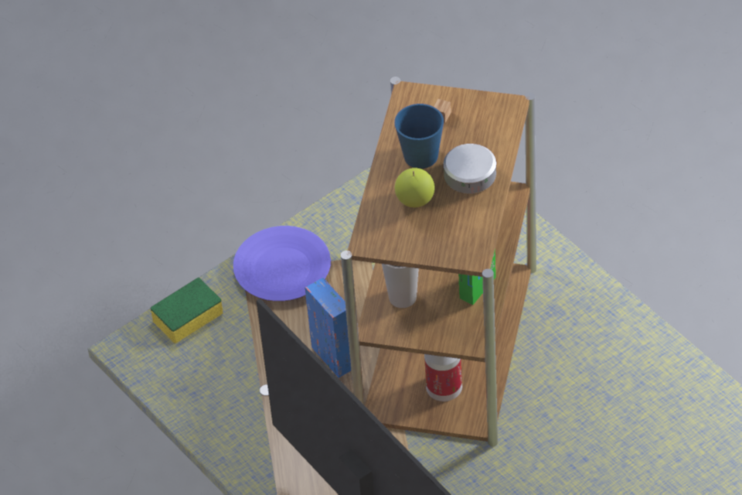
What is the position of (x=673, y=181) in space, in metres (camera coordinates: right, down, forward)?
(0.652, -0.142, 5.848)

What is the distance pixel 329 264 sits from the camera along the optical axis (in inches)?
192.43

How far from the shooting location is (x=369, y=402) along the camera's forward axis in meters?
4.693

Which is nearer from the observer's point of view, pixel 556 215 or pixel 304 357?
pixel 304 357

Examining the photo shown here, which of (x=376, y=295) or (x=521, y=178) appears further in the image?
(x=521, y=178)

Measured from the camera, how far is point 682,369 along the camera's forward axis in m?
4.719

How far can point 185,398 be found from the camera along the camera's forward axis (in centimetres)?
473.4

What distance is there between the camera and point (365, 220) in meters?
4.380

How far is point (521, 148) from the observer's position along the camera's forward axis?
5.934m

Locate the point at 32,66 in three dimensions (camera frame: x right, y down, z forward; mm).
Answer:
(-772, -413, 6175)

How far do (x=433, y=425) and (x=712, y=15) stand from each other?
6.082ft

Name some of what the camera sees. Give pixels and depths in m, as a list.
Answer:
- sponge (186, 310): 4.811 m
- can (469, 168): 4.392 m

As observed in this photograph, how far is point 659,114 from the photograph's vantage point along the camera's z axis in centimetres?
597.8

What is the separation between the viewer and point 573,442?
462.9cm

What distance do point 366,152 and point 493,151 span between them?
1503 mm

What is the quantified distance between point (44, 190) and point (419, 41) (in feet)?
3.028

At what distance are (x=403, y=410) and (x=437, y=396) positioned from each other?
0.063m

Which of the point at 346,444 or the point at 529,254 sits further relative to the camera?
the point at 529,254
